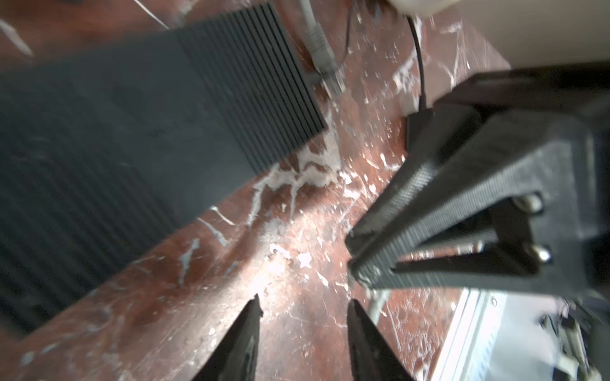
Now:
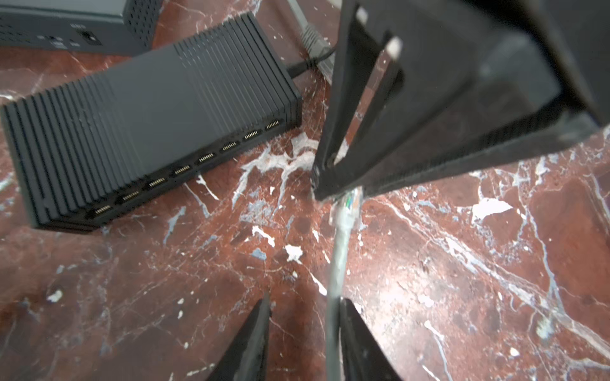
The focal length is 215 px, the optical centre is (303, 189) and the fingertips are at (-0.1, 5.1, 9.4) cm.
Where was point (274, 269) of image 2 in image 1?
[291, 277]
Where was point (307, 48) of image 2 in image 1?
[311, 51]
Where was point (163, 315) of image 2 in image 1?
[196, 350]
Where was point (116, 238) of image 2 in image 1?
[112, 294]
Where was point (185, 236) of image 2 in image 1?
[204, 270]
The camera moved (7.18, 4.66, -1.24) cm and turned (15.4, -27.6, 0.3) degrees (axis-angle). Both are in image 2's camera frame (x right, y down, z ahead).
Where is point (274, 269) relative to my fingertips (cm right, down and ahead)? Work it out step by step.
Same point in image 1: (291, 277)
Lens distortion: small
Corrected for the turn = (291, 277) rotated by (-15.4, 27.6, -0.3) degrees = (410, 371)
Shift in x = 410 - 274 = 136 px
Pixels from centre = 410 - 303 = 107 px
Depth = (focal length * move right - pixels from centre * move ahead) / shift = (215 * 7.18 - 107 * (-1.24)) / 136 = (1543.7 - (-132.68)) / 136 = 1676.38 / 136 = 12.3 cm
Right of the camera: about -1.6 cm
Down from the camera: about 4.3 cm
From the fingertips = (right, down, depth) - fingertips = (-1.6, 4.3, 12.3) - (-0.1, 5.1, 9.4) = (-1.5, -0.8, 2.9) cm
Would closing now pinch that exact spot? no
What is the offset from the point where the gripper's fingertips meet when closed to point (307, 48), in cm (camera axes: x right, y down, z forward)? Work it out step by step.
Same point in image 1: (311, 51)
Lens distortion: small
Corrected for the turn = (311, 51) rotated by (-15.4, 27.6, -0.3) degrees = (417, 110)
Shift in x = 417 - 307 = 110 px
Pixels from centre = 417 - 303 = 114 px
Depth = (focal length * move right - pixels from centre * move ahead) / shift = (215 * 7.18 - 114 * (-1.24)) / 110 = (1543.7 - (-141.36)) / 110 = 1685.06 / 110 = 15.3 cm
Right of the camera: about 0.3 cm
Down from the camera: about -9.5 cm
From the fingertips = (right, down, depth) - fingertips = (0.3, -9.5, 15.3) - (-0.1, 5.1, 9.4) = (0.4, -14.6, 5.9) cm
Would closing now pinch that exact spot? no
